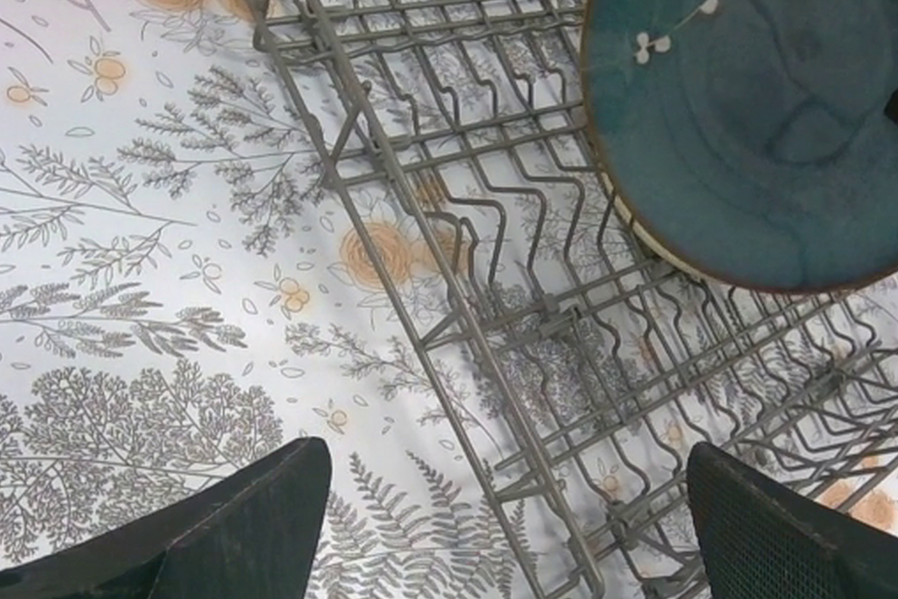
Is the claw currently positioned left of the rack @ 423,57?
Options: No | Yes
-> No
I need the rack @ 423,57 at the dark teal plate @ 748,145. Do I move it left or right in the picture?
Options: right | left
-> right
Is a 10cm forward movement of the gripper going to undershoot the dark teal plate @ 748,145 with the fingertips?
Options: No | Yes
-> Yes
